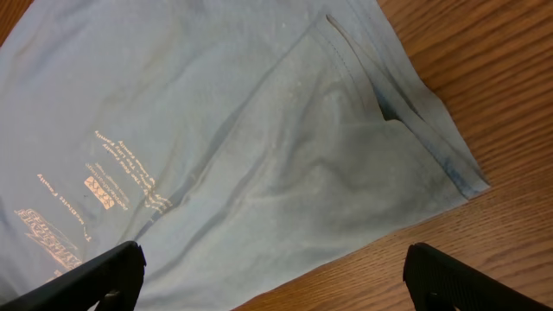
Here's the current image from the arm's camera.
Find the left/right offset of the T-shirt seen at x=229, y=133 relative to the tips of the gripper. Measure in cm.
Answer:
Centering the tool tip on the T-shirt seen at x=229, y=133 calls for a sideways translation of 3.9 cm to the left.
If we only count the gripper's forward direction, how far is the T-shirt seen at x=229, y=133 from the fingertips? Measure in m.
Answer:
The along-axis distance from the fingertips to the T-shirt seen at x=229, y=133 works out to 0.154 m.
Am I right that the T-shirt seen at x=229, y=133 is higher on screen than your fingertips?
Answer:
Yes.
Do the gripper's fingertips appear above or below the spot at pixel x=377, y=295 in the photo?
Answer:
In the photo, the gripper's fingertips are above the spot at pixel x=377, y=295.
